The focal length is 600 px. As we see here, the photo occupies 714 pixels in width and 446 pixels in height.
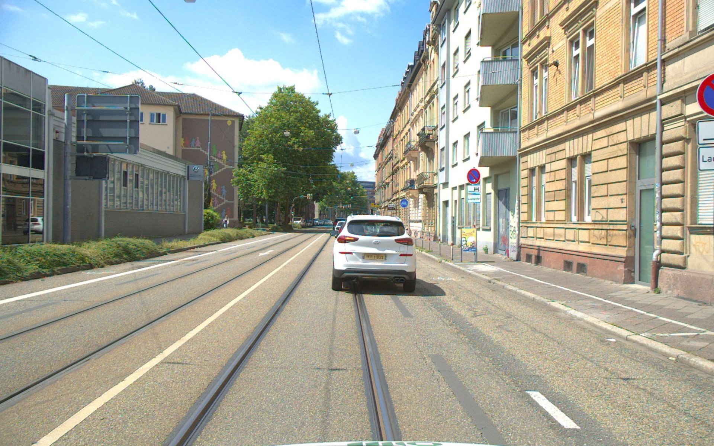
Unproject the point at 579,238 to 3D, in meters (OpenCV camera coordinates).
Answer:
(6.45, 0.54, 17.87)

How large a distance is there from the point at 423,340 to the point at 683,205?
25.5 ft

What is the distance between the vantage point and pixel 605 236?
1614 centimetres

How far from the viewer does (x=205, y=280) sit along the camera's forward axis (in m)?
14.6

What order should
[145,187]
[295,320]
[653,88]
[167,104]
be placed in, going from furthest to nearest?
[167,104] → [145,187] → [653,88] → [295,320]

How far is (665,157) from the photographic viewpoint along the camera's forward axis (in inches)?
518

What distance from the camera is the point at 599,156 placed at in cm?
1665

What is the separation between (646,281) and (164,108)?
6459 cm

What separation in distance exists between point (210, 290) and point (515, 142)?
15257mm

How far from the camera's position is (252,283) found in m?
14.0

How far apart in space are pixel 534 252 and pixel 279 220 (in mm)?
57748

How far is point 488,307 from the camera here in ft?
36.1

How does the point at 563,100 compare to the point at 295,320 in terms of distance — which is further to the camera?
the point at 563,100

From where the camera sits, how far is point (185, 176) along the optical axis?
49.8 m

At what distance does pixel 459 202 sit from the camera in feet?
119

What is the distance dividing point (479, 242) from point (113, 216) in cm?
2049

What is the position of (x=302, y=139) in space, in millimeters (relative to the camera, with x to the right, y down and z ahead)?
(-7198, -9101, 72238)

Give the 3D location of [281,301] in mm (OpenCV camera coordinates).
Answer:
(-1533, 1478, 11328)

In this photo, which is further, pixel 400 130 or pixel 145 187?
pixel 400 130

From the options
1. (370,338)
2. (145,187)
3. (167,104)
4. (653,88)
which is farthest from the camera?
(167,104)

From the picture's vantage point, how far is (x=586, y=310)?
34.5 ft

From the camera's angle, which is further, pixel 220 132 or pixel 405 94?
pixel 220 132

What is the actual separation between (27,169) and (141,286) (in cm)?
1491
